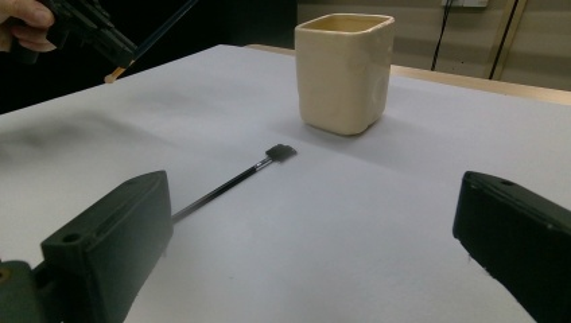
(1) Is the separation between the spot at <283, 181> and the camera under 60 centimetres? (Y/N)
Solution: Y
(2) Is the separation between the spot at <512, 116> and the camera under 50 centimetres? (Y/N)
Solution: Y
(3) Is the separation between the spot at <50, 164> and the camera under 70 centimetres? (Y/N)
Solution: Y
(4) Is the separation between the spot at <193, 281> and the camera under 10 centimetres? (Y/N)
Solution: N
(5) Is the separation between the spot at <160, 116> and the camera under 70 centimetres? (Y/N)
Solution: Y
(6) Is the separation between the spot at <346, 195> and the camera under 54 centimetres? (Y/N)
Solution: Y
